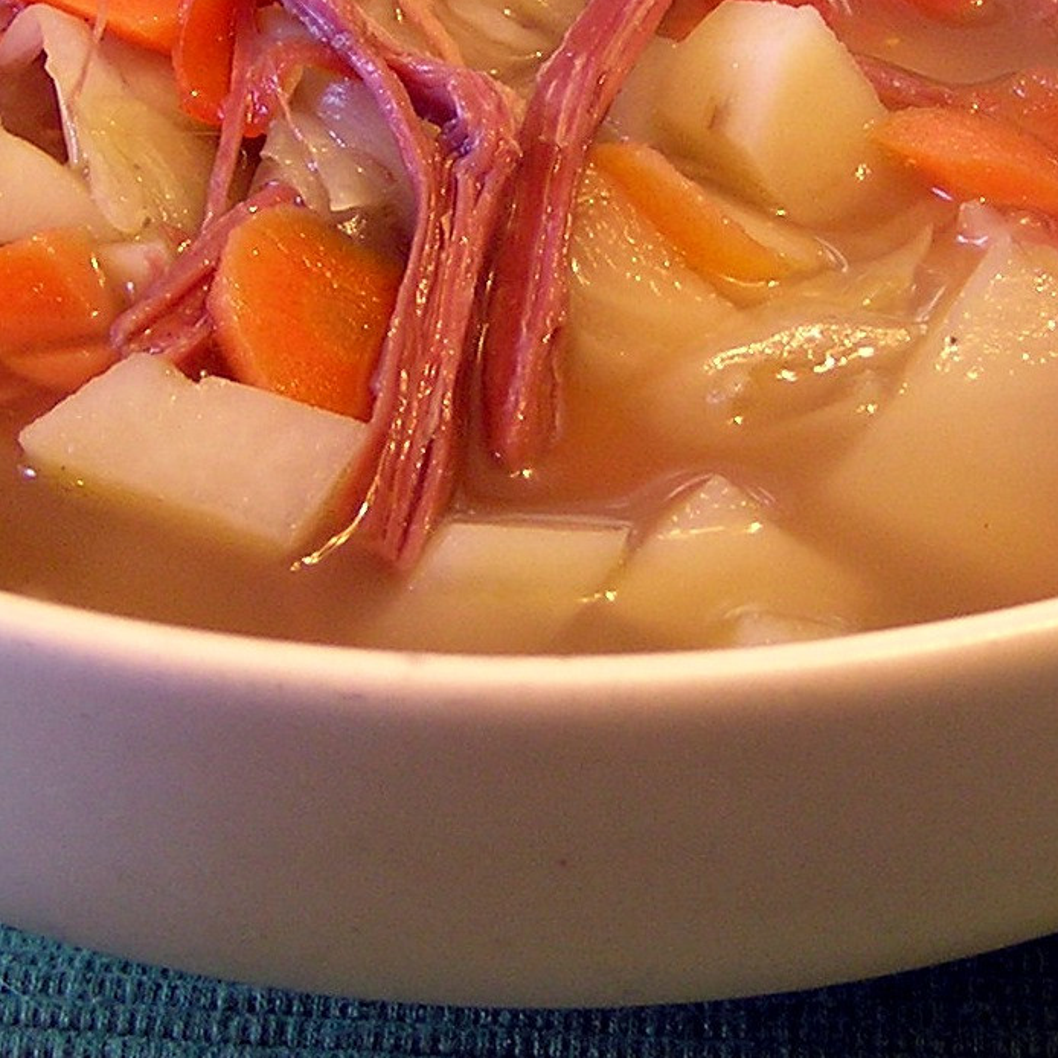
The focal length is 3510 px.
depth to the thin carrot round at (x=304, y=308) = 0.215 meters
the diced potato cube at (x=1005, y=427) camera depth = 0.215 meters
point (x=278, y=386) observed depth = 0.211 meters
